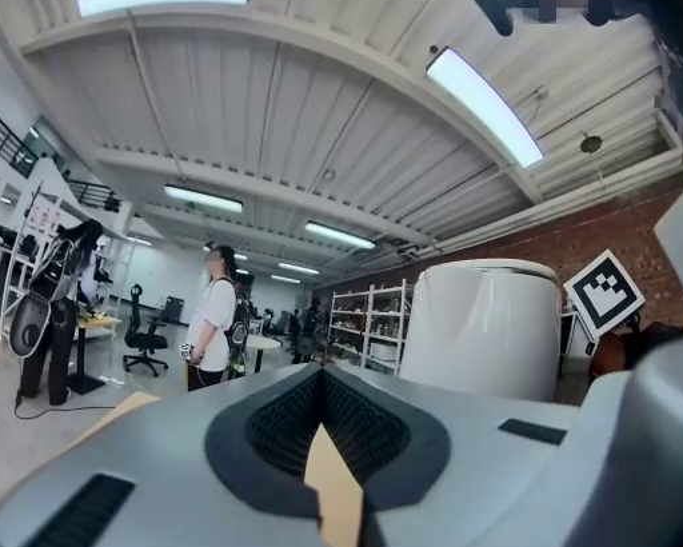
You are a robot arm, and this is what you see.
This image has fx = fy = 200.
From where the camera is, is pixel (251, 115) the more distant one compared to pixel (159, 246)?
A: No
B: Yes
A
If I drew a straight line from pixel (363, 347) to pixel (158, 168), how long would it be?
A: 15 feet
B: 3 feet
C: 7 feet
A
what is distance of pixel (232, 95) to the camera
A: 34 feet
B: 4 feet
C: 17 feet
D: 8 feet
B
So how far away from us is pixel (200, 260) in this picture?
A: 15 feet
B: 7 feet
A
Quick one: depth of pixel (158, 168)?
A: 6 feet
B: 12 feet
A
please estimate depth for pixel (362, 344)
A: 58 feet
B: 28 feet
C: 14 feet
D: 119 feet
C
